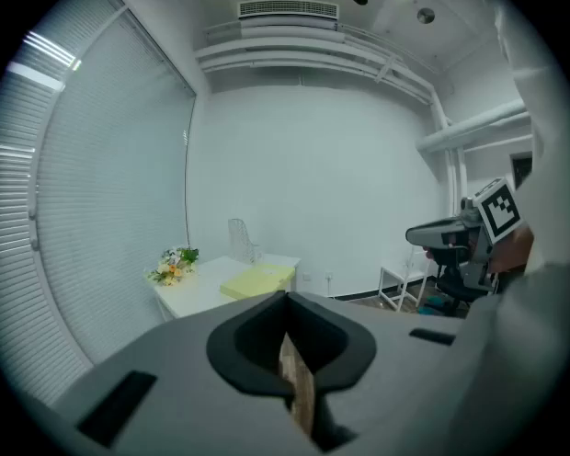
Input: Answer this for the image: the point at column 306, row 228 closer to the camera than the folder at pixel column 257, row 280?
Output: No
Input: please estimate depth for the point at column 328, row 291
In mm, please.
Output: 1497 millimeters
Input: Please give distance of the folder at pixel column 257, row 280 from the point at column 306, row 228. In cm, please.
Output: 92.6 centimeters
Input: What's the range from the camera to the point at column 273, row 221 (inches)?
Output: 56.5 inches
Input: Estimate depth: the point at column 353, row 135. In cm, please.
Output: 137.0 centimeters
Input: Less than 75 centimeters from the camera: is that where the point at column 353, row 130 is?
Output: No
